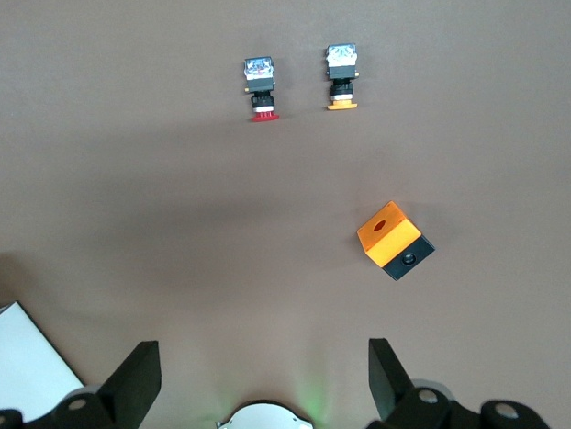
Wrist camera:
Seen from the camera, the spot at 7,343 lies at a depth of 56.0 cm.
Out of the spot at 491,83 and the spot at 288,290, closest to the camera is the spot at 491,83.
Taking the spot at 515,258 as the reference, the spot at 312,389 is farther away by 10.7 cm.
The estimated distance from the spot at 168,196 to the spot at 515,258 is 55.3 cm.
